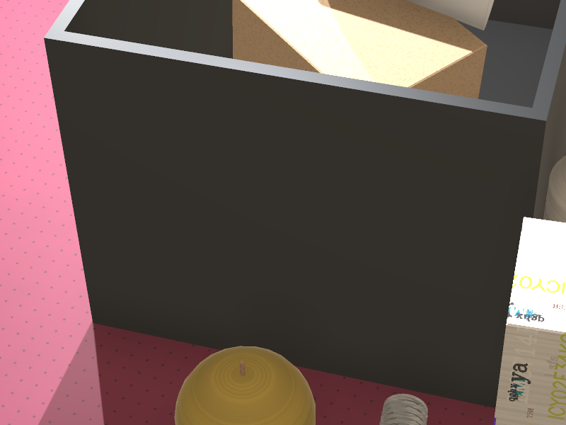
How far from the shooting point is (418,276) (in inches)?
30.57

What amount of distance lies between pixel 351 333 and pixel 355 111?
0.547 feet

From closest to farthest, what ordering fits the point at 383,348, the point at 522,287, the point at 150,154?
the point at 522,287, the point at 150,154, the point at 383,348

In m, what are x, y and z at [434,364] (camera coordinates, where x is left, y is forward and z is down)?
(-0.088, 0.822, 0.088)

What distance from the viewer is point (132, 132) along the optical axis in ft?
2.508

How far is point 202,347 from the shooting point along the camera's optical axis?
872 millimetres

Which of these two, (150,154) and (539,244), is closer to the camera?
(539,244)

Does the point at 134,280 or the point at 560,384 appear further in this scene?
the point at 134,280

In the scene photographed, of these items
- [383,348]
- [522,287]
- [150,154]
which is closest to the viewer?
[522,287]

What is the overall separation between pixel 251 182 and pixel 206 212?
0.132 ft

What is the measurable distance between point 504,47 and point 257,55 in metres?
0.282

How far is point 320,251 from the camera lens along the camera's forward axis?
0.786 metres

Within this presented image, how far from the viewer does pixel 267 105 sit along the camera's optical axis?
0.724 metres

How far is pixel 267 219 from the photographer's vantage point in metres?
0.781

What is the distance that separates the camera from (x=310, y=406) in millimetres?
773

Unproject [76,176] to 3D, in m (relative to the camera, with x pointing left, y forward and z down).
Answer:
(0.116, 0.802, -0.020)

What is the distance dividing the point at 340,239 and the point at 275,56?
134 millimetres

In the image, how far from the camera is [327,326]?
82.7cm

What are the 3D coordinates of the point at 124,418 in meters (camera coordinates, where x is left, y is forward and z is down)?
(0.093, 0.834, 0.120)

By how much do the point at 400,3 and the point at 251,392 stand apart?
255 millimetres

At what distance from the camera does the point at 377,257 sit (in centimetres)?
77.6

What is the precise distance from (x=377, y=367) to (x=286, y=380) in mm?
90

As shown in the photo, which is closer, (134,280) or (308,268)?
(308,268)
